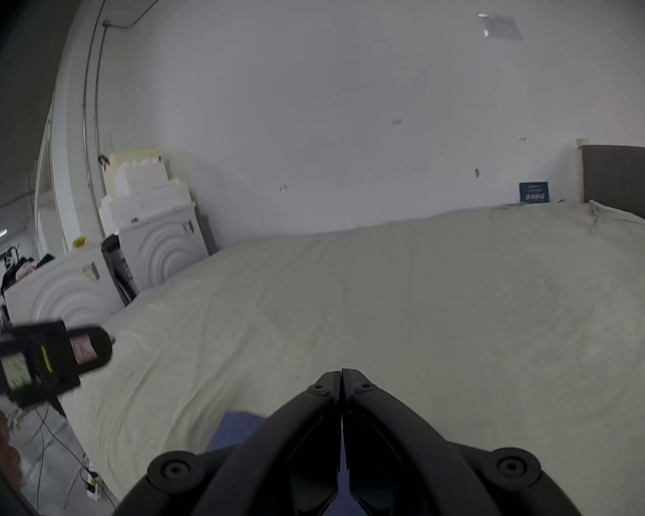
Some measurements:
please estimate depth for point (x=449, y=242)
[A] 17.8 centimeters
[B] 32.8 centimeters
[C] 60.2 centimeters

[C] 60.2 centimeters

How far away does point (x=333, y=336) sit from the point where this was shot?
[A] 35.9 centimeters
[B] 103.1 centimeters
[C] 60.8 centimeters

[A] 35.9 centimeters

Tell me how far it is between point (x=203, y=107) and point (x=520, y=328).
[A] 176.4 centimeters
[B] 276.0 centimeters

[A] 176.4 centimeters

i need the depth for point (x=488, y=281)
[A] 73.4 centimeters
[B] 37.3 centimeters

[B] 37.3 centimeters

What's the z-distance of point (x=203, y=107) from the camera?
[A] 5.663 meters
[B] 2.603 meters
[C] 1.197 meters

[C] 1.197 meters

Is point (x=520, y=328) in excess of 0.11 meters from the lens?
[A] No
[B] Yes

[B] Yes

